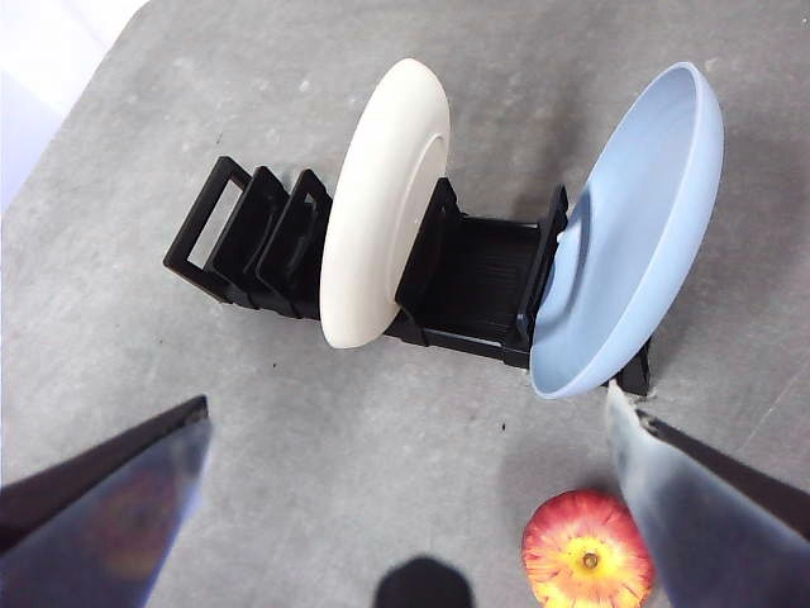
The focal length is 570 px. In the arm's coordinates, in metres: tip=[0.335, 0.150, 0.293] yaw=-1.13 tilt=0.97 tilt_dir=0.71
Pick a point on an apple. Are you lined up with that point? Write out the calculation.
Apple: pixel (589, 551)
Going straight down, the gripper lands at: (550, 549)
Offset right in the image ≈ 0.019 m
Offset up in the image ≈ -0.001 m
Image right, in the arm's axes = (cos(yaw), sin(yaw)) = (cos(-1.13), sin(-1.13)) = (0.427, -0.904)
Image up, in the arm's axes = (-sin(yaw), cos(yaw)) = (0.904, 0.427)
Move = offset right × image right + offset up × image up = 0.019 × (0.427, -0.904) + (-0.001) × (0.904, 0.427) = (0.007, -0.018) m
Goal = tip + move = (0.335, 0.150) + (0.007, -0.018) = (0.342, 0.132) m
Distance to move = √(0.007² + (-0.018)²) = 0.019 m
Lined up (within 0.02 m)? 0.019 < 0.02, so yes
